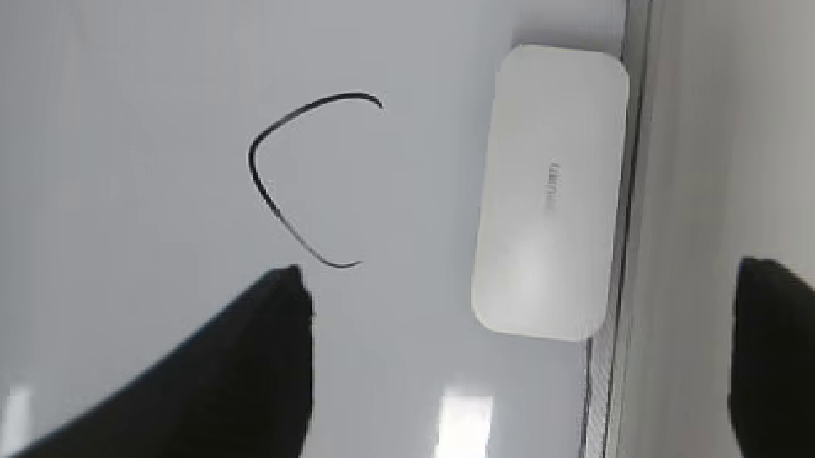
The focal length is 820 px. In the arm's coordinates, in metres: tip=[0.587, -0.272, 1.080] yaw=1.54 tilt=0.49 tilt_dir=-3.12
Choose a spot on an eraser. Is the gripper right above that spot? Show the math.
Eraser: at (551, 194)
Going straight down, the gripper lands at: (524, 239)
Offset right in the picture ≈ 0.013 m
Offset up in the picture ≈ 0.021 m
Picture right, in the arm's axes = (cos(yaw), sin(yaw)) = (cos(1.54), sin(1.54)) = (0.031, 1.000)
Picture up, in the arm's axes = (-sin(yaw), cos(yaw)) = (-1.000, 0.031)
Move = offset right × picture right + offset up × picture up = 0.013 × (0.031, 1.000) + 0.021 × (-1.000, 0.031) = (-0.021, 0.014) m
New position = tip + move = (0.587, -0.272) + (-0.021, 0.014) = (0.566, -0.258) m
Length of the move = √((-0.021)² + 0.014²) = 0.025 m
Lined up (within 0.02 m)? 0.025 ≥ 0.02, so no
